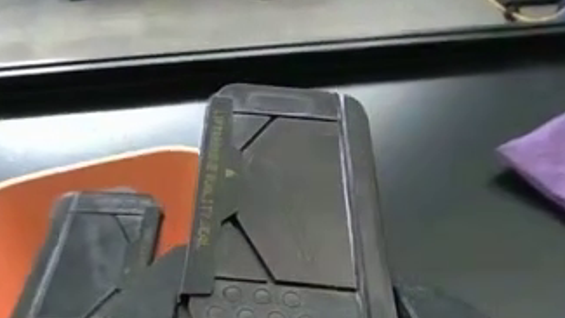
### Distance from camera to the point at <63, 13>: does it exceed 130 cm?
Yes

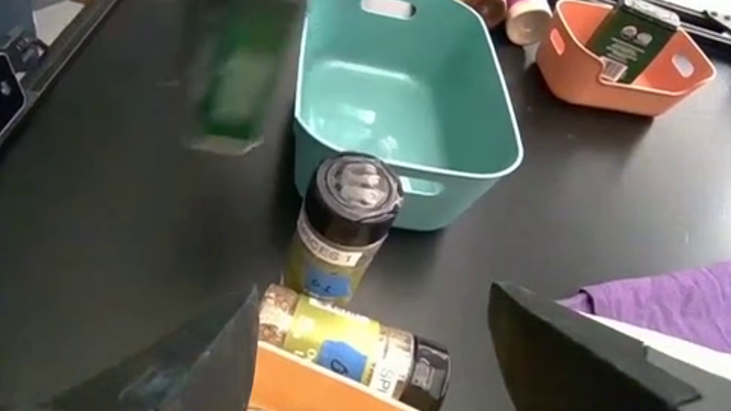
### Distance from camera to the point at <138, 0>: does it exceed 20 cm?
Yes

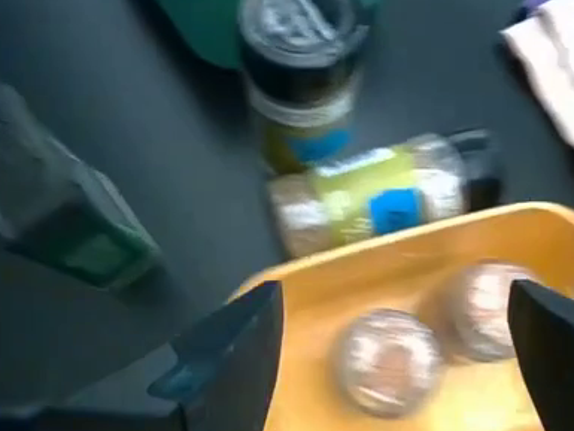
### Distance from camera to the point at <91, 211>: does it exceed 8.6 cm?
Yes

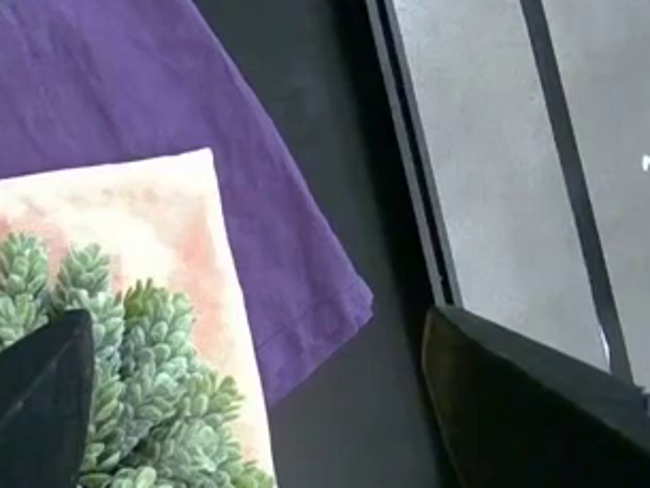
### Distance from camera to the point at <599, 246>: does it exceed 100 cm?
Yes

